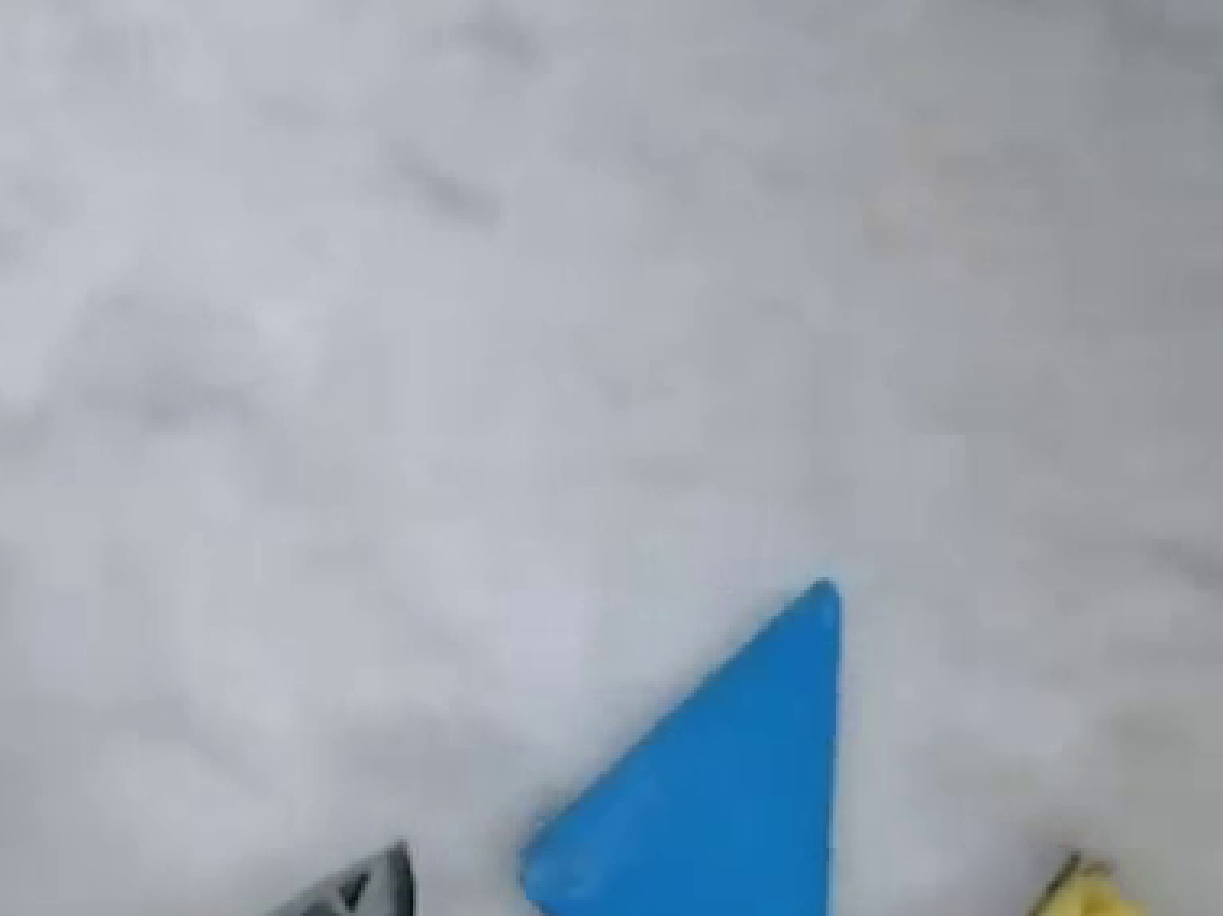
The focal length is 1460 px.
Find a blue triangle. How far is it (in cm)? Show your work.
Location: (682, 869)
Opposite edges: (524, 854), (827, 868)
Span in the image = sqrt((827 - 524)**2 + (868 - 854)**2) = 303 px
True span ~ 2.4 cm
Depth = focal length * true span / span in the image = 1460 * 2.4 / 303 = 11.6 cm
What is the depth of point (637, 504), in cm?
11.0
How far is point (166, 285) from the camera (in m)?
0.108
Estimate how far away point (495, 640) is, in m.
0.115
